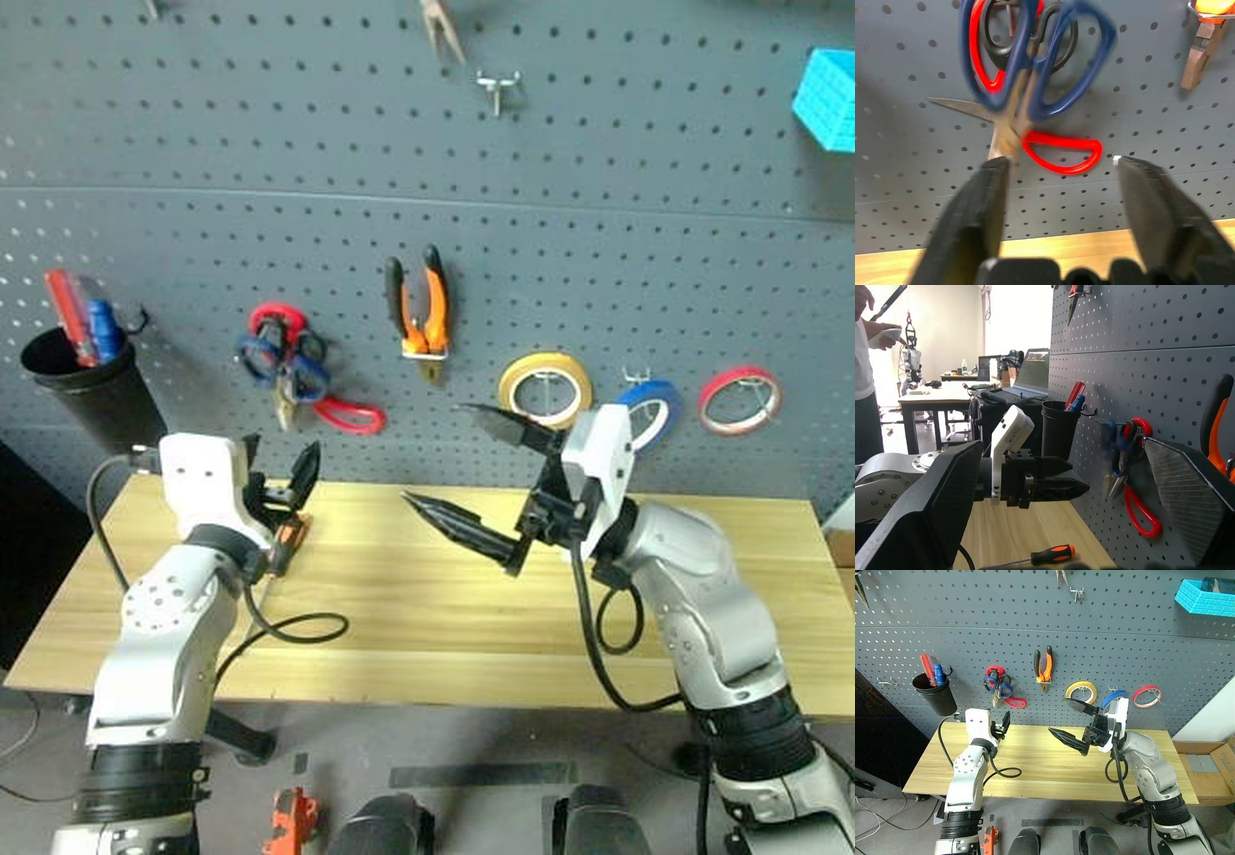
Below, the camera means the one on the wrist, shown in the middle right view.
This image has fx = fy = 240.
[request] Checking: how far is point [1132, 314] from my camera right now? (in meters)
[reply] Maybe 0.346 m.
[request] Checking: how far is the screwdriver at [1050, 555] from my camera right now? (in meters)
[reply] Maybe 0.427 m.
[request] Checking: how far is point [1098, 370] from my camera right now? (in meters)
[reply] Maybe 0.444 m.
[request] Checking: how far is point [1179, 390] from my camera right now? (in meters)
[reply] Maybe 0.278 m.
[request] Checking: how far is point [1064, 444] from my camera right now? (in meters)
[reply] Maybe 0.478 m.
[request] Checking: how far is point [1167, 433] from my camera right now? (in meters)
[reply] Maybe 0.296 m.
